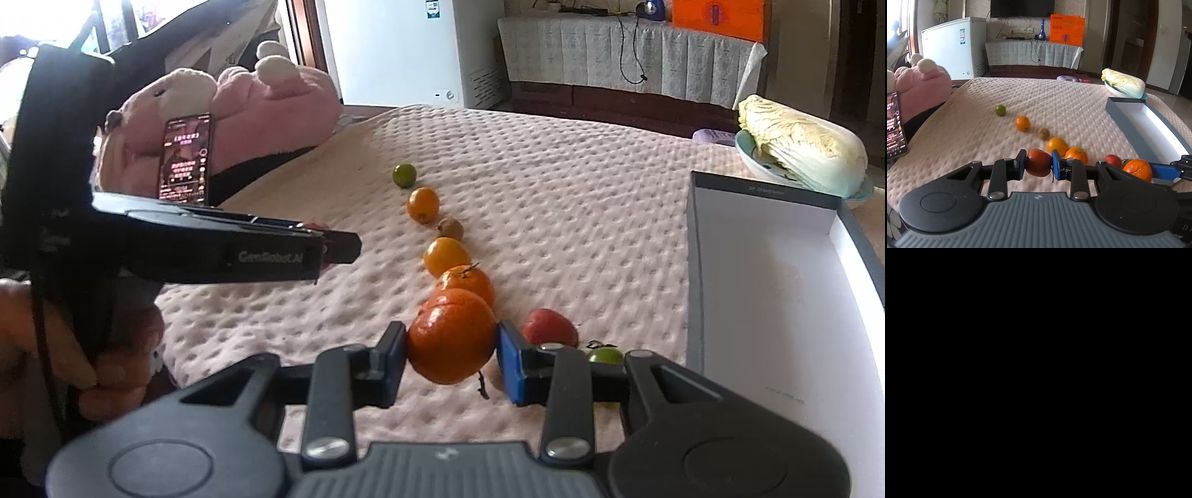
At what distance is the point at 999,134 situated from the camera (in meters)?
0.288

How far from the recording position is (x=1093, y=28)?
1.682m

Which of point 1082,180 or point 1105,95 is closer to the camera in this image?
point 1082,180

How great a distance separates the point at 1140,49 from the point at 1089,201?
3.384 meters

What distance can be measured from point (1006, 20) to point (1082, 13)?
3.732 ft

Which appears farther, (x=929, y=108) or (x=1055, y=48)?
(x=1055, y=48)

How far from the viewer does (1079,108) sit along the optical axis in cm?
39.5

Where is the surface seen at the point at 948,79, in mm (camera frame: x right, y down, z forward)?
(-279, -123, 358)

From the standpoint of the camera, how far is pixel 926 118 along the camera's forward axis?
289 millimetres

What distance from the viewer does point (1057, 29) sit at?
1441 millimetres

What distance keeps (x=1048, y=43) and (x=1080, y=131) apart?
156.0 cm

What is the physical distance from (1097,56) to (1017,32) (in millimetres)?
1273

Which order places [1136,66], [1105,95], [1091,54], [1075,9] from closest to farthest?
[1105,95]
[1075,9]
[1091,54]
[1136,66]

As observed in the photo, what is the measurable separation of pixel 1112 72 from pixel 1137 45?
2881 mm

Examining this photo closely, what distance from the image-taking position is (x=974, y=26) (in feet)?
4.301

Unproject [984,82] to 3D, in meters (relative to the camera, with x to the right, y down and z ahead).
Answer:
(-0.217, -0.146, 0.517)

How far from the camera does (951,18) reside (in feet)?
5.086

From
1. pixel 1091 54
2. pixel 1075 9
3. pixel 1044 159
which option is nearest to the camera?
pixel 1044 159

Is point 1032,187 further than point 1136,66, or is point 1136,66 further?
point 1136,66

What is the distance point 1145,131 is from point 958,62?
1.883m

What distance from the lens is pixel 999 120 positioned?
330 mm

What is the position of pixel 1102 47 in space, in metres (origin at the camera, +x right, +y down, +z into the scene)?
(0.967, -1.105, 1.847)

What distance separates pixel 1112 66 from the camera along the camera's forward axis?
307.6cm
